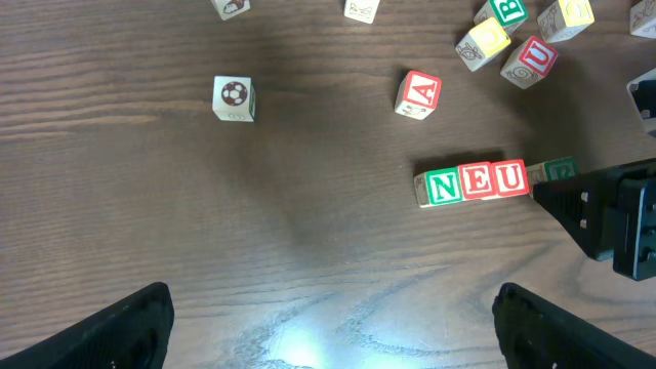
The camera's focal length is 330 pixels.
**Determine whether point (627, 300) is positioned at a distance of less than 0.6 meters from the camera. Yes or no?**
yes

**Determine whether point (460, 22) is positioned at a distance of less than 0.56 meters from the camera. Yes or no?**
yes

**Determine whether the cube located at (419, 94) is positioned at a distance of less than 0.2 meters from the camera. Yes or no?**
no

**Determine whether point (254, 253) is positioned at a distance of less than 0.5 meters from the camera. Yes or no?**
yes

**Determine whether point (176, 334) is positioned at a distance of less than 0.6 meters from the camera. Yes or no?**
yes

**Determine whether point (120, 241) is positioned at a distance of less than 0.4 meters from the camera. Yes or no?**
yes

